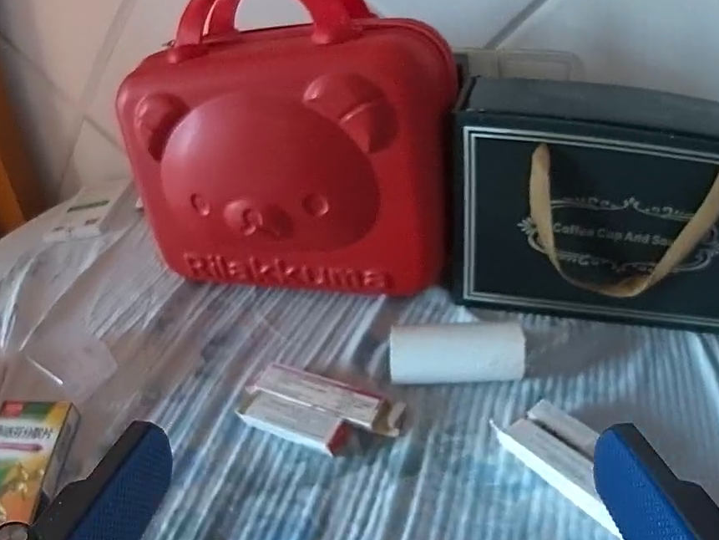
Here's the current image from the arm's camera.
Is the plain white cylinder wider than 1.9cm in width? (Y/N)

Y

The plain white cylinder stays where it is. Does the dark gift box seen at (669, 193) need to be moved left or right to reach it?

Left

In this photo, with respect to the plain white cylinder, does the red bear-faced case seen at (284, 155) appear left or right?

Left

